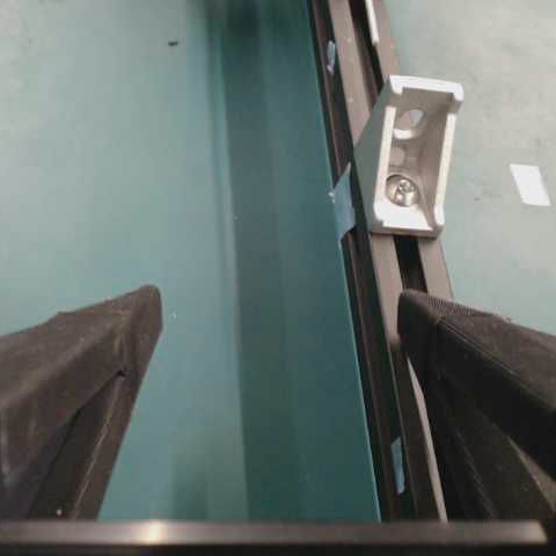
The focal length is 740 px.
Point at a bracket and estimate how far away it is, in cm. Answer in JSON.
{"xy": [409, 156], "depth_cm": 19.3}
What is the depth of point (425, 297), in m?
0.15
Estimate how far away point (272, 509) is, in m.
0.18
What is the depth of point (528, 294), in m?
0.23
